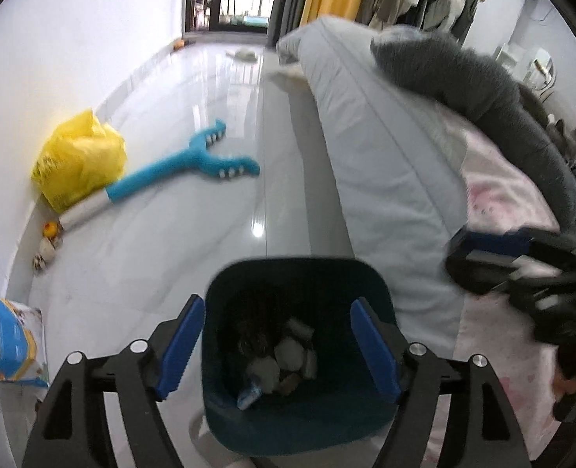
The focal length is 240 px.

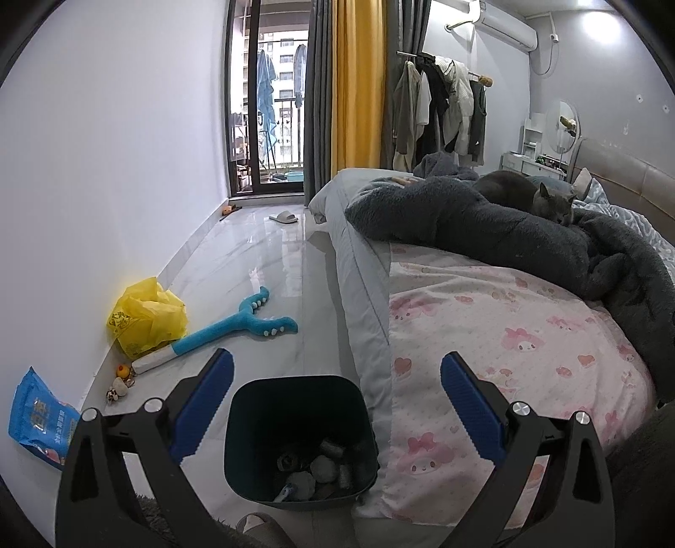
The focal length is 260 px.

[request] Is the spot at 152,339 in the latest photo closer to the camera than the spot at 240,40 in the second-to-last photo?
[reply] Yes.
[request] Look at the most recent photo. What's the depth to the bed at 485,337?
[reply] Around 27.3 cm.
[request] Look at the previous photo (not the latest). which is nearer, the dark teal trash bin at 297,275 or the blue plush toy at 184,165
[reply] The dark teal trash bin.
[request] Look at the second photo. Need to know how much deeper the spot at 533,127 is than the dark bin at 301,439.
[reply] Around 117.7 cm.
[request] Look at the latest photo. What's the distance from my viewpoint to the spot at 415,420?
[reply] Around 24.5 cm.
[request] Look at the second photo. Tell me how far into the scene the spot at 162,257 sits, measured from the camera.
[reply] Around 108.0 cm.
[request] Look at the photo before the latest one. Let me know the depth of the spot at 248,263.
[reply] Around 26.2 cm.
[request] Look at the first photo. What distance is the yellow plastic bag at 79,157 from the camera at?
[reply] Around 43.4 cm.
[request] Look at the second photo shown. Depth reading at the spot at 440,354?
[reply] Around 27.1 cm.
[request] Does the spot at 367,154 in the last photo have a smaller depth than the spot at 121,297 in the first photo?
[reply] No.
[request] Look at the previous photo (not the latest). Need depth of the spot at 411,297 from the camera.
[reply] Around 25.7 cm.
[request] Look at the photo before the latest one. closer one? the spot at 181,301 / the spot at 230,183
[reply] The spot at 181,301.
